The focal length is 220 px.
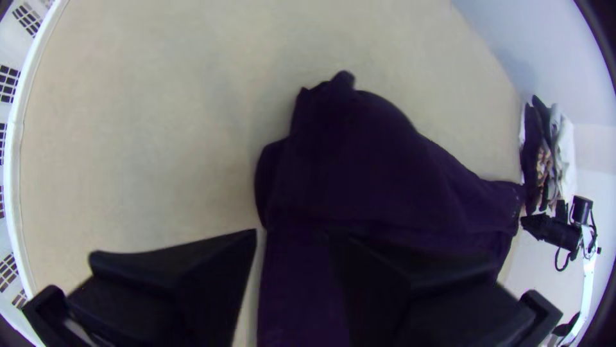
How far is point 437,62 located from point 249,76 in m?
0.24

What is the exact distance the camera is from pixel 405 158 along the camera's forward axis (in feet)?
0.49

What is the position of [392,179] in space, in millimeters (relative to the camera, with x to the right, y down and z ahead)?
(73, 1, 150)

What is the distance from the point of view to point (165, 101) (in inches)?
5.18

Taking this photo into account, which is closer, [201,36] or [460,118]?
[201,36]

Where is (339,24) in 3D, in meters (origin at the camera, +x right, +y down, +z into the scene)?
(0.043, -0.142, 0.166)

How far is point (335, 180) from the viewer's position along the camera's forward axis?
0.15m

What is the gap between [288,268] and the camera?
0.16 metres

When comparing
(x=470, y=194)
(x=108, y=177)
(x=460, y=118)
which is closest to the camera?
(x=108, y=177)

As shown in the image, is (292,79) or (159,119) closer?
(159,119)

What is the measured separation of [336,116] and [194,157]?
0.10 m

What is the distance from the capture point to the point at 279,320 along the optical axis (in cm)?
16.5

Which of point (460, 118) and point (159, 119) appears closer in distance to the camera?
point (159, 119)

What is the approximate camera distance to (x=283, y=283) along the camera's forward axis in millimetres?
161

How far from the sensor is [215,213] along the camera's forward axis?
150 millimetres

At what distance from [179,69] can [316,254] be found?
173 millimetres

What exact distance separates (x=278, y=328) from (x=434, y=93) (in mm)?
300

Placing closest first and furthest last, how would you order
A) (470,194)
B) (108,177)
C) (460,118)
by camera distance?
(108,177) < (470,194) < (460,118)

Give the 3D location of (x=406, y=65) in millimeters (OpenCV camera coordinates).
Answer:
(123, -120, 194)

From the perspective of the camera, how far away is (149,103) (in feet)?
0.42

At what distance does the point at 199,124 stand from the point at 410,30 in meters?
0.25

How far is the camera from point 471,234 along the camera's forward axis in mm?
166

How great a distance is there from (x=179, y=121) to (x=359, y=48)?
6.54 inches
